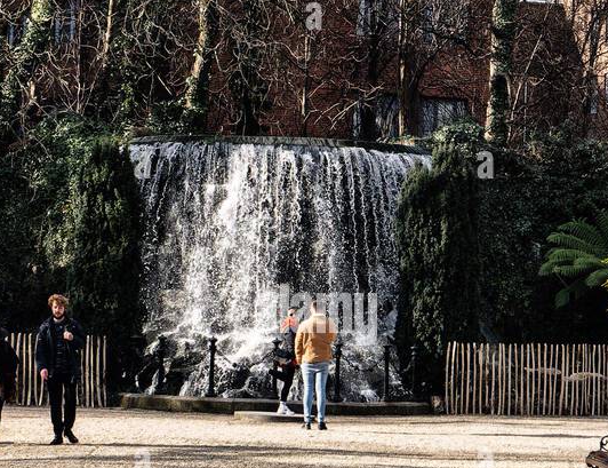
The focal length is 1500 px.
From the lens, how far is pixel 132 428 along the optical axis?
22304 millimetres

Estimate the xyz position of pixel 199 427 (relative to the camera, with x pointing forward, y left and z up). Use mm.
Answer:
(23011, 1613, -2972)

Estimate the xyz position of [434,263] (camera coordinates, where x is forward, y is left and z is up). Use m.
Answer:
(29.94, -2.60, -0.59)

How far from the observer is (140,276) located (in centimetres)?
2932

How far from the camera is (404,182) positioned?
31.7 metres

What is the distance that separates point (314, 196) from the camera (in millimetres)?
33267

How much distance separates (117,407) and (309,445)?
26.7 ft

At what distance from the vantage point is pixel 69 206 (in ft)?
101

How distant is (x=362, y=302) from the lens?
108ft

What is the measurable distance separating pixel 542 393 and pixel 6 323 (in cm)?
1194

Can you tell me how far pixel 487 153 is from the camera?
3735 centimetres

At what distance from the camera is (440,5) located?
49.3 metres

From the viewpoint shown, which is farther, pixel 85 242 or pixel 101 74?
pixel 101 74

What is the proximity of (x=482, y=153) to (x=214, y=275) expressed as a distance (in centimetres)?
848

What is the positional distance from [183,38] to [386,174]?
921cm

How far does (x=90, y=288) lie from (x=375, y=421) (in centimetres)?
654

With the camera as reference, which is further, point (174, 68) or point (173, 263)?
point (174, 68)

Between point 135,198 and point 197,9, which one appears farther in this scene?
point 197,9

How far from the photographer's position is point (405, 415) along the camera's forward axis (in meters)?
27.2

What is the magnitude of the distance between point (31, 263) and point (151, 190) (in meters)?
3.04

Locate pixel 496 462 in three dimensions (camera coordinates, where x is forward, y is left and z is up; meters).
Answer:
(18.58, -2.41, -2.85)
